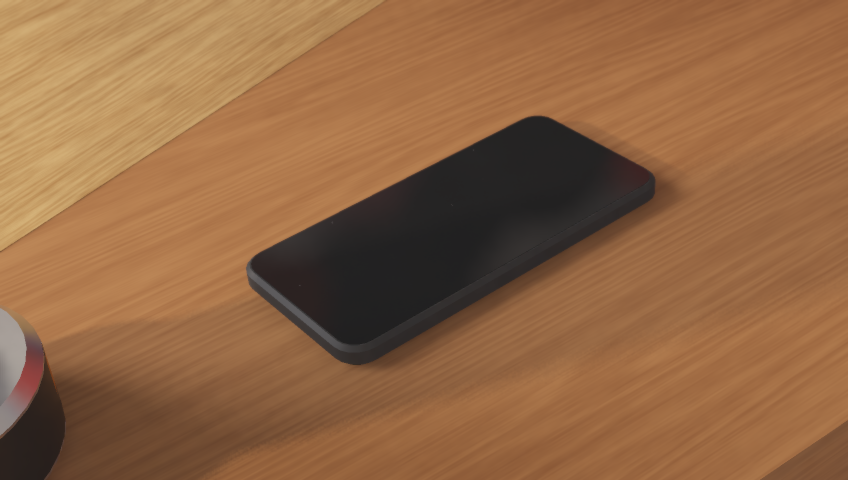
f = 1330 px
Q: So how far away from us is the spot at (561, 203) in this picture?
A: approx. 469 mm
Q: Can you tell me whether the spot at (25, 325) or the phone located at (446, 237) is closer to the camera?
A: the spot at (25, 325)
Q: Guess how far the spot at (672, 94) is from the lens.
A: approx. 538 mm
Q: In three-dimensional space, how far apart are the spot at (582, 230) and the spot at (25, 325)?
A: approx. 187 mm
